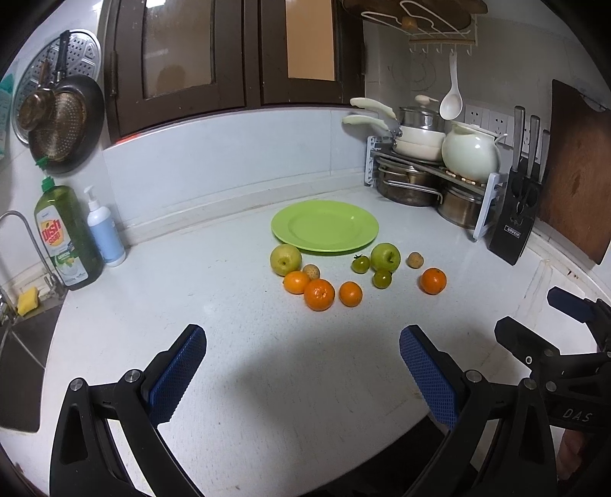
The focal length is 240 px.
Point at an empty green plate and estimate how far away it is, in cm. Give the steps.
Pixel: (325, 226)
Edge pixels: (271, 222), (378, 231)
Apparent size = √((378 - 271)² + (231 - 222)²) = 107 px
Real size ≈ 22.0 cm
Distance from the camera = focal length · real size / apparent size = 240 · 22.0 / 107 = 49.3 cm
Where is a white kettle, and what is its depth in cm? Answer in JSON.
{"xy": [471, 154], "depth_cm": 37.5}
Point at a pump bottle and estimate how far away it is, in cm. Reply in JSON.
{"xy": [103, 229], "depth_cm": 35.0}
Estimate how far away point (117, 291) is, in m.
0.338
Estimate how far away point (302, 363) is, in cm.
24.7
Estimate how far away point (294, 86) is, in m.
0.526
